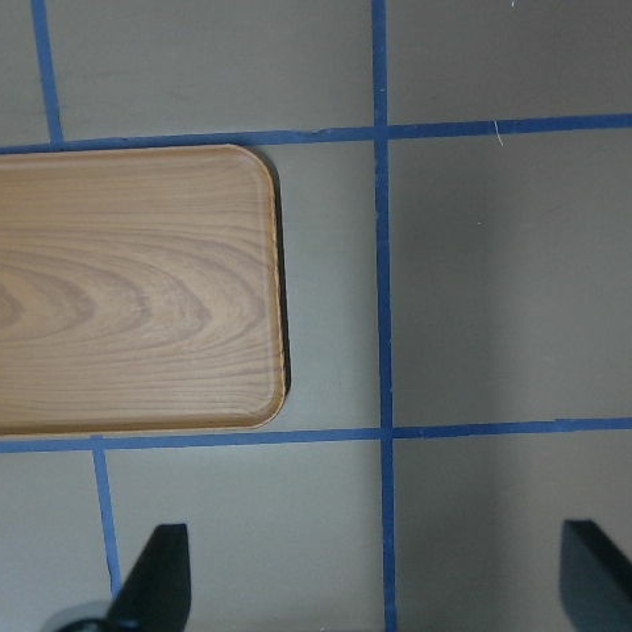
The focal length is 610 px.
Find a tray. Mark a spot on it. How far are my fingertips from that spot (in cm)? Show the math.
Where the fingertips would meet: pixel (370, 536), depth: about 16.0 cm
Tray: pixel (90, 290), depth: about 47.8 cm
Ahead = object depth - fingertip depth = 47.8 - 16.0 = 31.8 cm
Right of the fingertips: about -19.7 cm
Down from the fingertips: about -7.8 cm
Total distance = sqrt(ahead^2 + right^2 + down^2) = sqrt(31.8^2 + (-19.7)^2 + (-7.8)^2) = 38.2 cm
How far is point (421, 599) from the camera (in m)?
0.54
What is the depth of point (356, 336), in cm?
48.6
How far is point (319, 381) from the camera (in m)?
0.49
